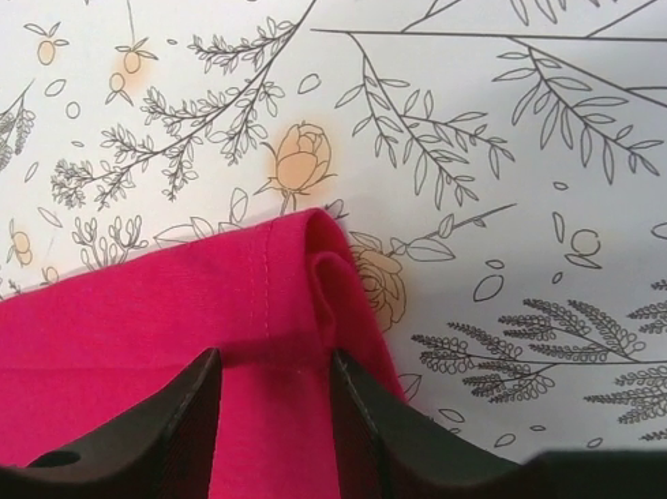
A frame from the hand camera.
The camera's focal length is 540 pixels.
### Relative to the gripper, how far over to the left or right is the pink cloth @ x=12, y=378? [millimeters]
About 116 mm left.

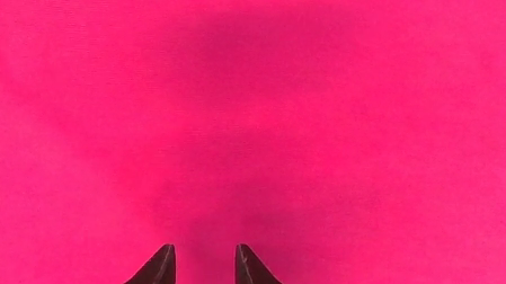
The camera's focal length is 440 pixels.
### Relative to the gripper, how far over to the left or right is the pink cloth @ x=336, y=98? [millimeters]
About 45 mm right.

